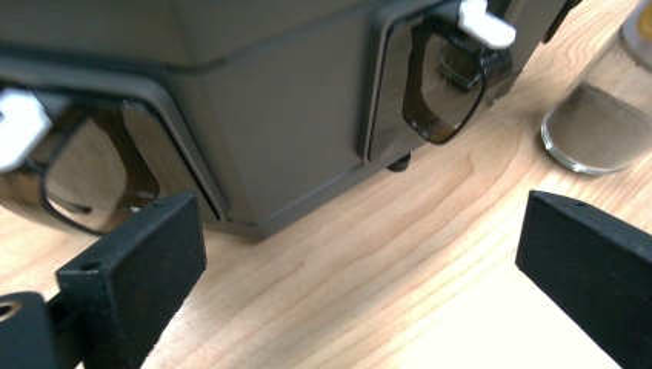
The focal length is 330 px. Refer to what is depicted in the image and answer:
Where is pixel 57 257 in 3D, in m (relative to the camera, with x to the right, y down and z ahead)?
(-0.151, 0.041, 0.186)

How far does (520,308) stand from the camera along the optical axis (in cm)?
18.0

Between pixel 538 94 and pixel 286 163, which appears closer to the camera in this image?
pixel 286 163

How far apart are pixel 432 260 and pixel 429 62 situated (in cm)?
10.9

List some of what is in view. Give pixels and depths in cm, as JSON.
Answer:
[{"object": "white lid", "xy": [492, 28], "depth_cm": 13.6}]

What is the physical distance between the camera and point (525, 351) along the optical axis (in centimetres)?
16.9

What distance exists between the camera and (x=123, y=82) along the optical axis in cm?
10.2

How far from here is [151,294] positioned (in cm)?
6.7

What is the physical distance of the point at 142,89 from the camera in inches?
3.99

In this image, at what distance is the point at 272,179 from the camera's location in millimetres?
153

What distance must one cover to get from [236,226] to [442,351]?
12.3 cm

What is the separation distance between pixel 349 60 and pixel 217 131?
57mm

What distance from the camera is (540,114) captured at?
253mm

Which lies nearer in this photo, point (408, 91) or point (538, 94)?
point (408, 91)

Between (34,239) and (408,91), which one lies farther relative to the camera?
(34,239)

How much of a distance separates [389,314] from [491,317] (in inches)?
2.14

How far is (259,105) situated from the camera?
0.387 ft

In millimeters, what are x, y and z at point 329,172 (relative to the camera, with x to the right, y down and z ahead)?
(2, -6, 179)
